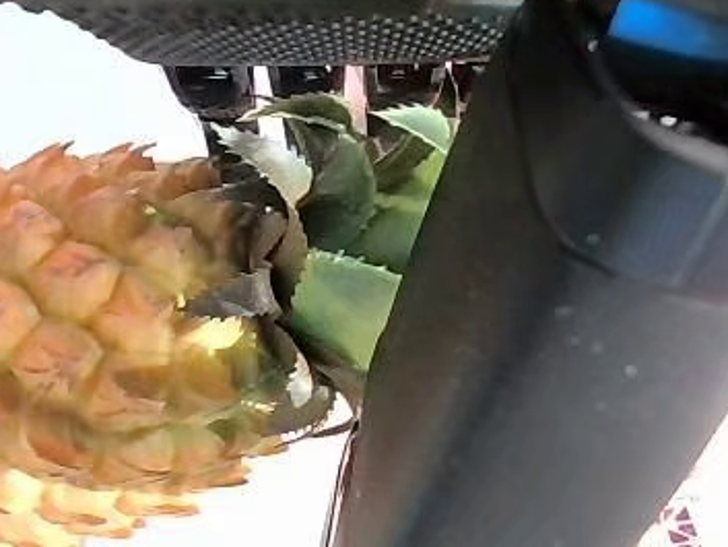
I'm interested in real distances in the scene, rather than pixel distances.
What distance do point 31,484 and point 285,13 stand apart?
0.10m

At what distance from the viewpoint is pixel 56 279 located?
11.5 cm

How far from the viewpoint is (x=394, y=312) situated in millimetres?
75

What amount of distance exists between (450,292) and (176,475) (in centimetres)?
7.6

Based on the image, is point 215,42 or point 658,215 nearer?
point 658,215

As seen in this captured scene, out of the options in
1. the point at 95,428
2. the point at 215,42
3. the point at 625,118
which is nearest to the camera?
the point at 625,118

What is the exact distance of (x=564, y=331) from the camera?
0.06 m

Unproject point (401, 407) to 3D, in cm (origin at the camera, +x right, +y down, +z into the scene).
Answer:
(0.4, 1.5, 7.2)

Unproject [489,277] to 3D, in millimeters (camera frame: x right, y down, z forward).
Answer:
(12, 0, 59)

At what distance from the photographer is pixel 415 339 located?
0.228 feet

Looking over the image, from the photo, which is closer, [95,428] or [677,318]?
[677,318]

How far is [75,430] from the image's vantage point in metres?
0.11

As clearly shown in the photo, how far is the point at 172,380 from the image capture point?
4.38 inches

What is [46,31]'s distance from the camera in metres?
0.34

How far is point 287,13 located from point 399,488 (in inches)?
2.15

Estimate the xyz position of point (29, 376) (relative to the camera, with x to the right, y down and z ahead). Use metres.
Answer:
(-0.061, 0.019, 0.114)

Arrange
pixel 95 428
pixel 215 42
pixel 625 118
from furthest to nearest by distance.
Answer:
pixel 95 428
pixel 215 42
pixel 625 118

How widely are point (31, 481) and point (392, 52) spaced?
104 millimetres

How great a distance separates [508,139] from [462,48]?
25 mm

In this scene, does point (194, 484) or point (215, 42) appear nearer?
point (215, 42)

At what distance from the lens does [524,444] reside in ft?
0.21

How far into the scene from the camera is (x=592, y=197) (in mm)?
51
